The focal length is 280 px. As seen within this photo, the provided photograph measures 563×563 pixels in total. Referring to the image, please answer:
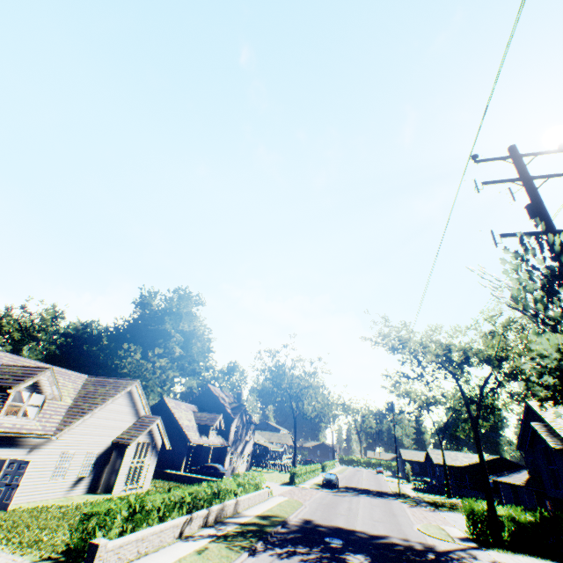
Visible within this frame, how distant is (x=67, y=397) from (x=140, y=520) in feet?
44.5

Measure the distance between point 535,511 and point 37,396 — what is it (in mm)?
35732

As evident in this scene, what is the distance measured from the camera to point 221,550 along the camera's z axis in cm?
1259

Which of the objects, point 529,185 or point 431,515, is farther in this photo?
point 431,515

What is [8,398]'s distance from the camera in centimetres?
1569

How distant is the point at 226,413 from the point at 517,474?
127ft

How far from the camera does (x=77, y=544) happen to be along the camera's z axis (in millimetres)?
9945

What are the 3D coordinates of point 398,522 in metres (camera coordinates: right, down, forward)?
(9.34, 19.35, 22.56)

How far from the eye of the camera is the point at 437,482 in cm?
5072

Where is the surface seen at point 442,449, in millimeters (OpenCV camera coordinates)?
(26252, 27403, 46031)

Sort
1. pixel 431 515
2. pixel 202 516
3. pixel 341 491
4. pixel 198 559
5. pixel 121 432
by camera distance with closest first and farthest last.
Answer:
pixel 198 559 < pixel 202 516 < pixel 121 432 < pixel 431 515 < pixel 341 491

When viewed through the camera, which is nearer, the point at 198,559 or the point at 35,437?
the point at 198,559

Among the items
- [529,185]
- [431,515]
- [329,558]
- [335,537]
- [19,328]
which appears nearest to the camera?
[529,185]

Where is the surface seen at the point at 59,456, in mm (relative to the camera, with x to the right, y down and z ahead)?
(-14129, 11107, 17906)

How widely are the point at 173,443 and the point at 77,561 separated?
2470 cm

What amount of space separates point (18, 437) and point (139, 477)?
34.2 feet

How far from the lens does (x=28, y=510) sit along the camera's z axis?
1459 cm

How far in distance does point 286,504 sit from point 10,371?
74.0 feet

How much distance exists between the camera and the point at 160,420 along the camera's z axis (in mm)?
24359

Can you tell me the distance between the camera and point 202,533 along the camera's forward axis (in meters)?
14.4

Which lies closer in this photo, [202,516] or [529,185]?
[529,185]

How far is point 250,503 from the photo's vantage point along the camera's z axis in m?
21.7

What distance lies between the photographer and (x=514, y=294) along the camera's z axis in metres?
5.39
